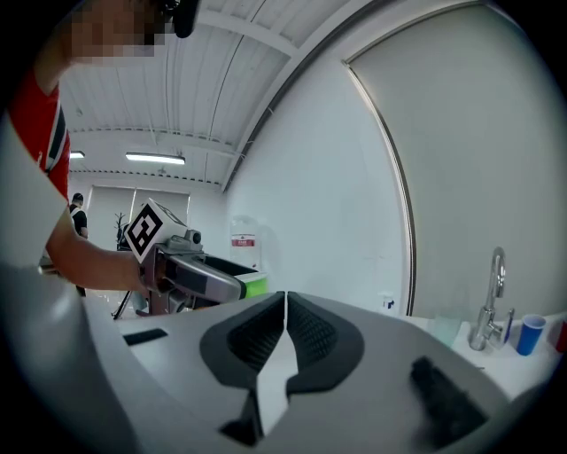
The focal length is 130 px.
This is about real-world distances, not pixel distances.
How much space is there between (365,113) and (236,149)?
2.225 metres

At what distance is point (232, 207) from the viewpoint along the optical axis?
2754mm

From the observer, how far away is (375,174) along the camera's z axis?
1.448 feet

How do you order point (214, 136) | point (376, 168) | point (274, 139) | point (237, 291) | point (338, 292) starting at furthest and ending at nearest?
point (214, 136), point (274, 139), point (338, 292), point (376, 168), point (237, 291)

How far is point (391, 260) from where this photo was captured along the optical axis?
1.221 feet

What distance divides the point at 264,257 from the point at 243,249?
22.0 cm

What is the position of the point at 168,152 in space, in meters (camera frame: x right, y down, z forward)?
(-2.452, -1.581, 2.084)

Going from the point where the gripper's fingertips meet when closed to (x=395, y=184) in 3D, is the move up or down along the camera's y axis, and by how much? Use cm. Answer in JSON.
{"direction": "up", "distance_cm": 20.3}

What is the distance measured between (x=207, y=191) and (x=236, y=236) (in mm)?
3469

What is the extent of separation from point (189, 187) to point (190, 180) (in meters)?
0.220

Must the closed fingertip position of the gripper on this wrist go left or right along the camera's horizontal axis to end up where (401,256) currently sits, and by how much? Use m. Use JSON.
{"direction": "right", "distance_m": 0.385}

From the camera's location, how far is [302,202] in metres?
0.812

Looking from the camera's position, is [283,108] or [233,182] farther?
[233,182]

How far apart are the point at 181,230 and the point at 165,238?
3.1 centimetres

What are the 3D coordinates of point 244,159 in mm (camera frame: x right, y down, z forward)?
(-746, -1274, 2313)

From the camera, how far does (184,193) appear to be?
339.5 cm

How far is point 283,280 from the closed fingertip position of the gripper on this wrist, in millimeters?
866

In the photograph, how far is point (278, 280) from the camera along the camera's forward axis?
3.153 feet

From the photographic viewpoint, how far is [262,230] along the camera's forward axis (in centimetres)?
128.4

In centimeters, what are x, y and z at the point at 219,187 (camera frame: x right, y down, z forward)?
(-205.2, -123.1, 387.6)

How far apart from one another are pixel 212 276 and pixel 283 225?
863 mm

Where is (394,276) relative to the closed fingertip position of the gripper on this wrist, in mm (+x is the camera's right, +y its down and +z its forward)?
(371, 111, 247)

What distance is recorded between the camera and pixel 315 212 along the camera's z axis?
708 mm

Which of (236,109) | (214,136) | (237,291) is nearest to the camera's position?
(237,291)

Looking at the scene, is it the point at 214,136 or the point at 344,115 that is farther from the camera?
the point at 214,136

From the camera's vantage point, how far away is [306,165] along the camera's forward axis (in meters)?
0.807

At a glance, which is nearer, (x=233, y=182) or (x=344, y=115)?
(x=344, y=115)
